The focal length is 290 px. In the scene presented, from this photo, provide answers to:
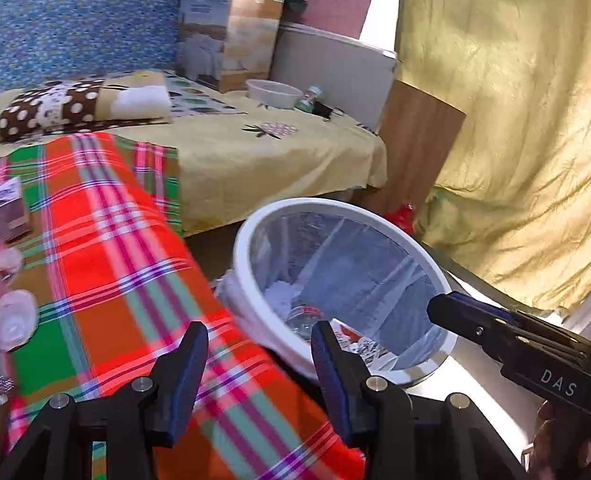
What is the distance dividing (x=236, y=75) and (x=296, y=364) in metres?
1.227

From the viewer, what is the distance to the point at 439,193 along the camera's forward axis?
38.96 inches

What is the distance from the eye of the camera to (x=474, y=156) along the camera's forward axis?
34.12 inches

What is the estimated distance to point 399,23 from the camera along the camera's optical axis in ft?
2.757

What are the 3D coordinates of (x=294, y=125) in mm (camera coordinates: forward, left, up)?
(875, -2, 364)

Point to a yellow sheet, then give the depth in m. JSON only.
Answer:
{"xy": [265, 149], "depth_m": 0.677}

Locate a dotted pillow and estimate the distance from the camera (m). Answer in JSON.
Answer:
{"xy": [77, 105], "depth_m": 0.486}

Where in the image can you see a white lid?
(14, 321)

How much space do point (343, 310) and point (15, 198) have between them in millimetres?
407

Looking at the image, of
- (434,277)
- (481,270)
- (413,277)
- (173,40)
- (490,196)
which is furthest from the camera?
(173,40)

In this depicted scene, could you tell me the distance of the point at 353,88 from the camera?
1.048 metres

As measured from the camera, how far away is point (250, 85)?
103.5 centimetres

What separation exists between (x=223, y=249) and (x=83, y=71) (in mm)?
1107

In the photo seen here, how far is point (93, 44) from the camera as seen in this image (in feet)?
2.710

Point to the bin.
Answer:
(251,253)

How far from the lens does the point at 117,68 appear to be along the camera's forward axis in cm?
99.8

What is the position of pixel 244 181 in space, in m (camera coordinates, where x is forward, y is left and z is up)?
(0.657, 0.117, 0.136)

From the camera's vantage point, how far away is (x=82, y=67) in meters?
0.859

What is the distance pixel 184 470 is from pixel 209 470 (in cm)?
1.3

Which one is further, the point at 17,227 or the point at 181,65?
the point at 181,65

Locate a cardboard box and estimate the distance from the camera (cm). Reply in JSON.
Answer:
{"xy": [232, 36], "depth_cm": 93.7}

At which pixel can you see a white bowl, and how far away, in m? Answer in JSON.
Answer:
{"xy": [273, 93], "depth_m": 1.011}

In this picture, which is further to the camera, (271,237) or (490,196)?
(490,196)
